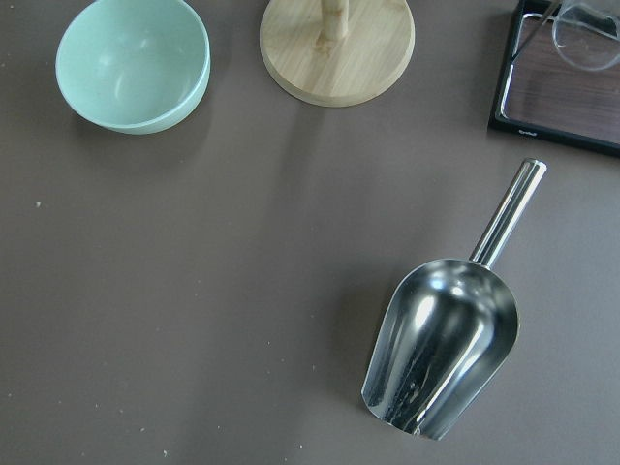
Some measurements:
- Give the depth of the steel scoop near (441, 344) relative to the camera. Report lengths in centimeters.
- About 35.9 centimeters
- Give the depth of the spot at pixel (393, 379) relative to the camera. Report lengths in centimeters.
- About 35.9 centimeters
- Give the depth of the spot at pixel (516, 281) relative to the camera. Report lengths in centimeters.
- About 38.2 centimeters
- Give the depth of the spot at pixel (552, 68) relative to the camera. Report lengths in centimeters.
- About 41.6 centimeters
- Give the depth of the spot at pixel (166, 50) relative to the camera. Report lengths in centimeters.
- About 43.2 centimeters
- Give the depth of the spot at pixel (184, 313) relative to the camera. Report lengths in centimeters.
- About 39.2 centimeters
